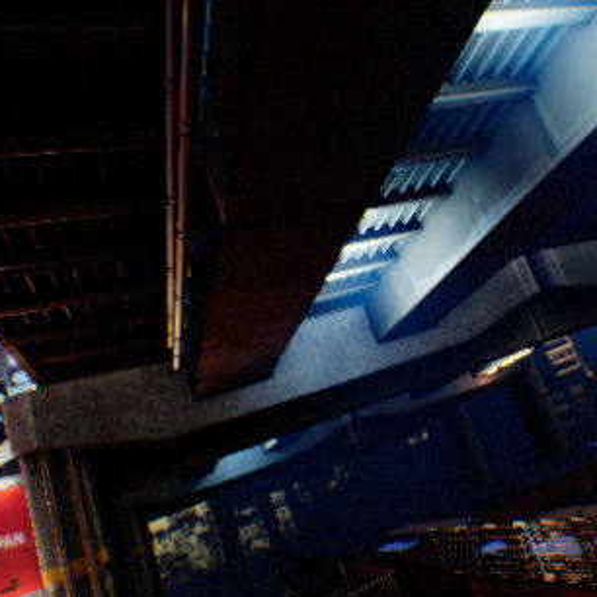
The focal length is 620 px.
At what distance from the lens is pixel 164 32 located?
6.33 metres

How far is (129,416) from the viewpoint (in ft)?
56.4

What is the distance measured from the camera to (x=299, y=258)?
985 cm

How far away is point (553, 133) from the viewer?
30.6ft

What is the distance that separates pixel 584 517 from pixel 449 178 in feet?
23.0

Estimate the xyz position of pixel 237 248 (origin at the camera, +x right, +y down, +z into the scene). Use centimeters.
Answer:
(-75, -71, 872)

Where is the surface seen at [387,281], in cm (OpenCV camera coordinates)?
(256, -50, 1709)

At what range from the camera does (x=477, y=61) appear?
29.2ft

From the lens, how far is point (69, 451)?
17.0m

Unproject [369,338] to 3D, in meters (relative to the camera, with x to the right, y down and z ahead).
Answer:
(2.29, 1.16, 18.95)

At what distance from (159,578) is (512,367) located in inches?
1122

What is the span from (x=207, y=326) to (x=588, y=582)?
27.5ft

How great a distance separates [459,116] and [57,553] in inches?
540

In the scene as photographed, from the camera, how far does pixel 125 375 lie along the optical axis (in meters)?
17.5

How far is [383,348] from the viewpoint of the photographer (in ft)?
62.0

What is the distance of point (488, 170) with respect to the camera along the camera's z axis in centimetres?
1126

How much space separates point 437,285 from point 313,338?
512 cm

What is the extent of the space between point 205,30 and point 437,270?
9.82 meters
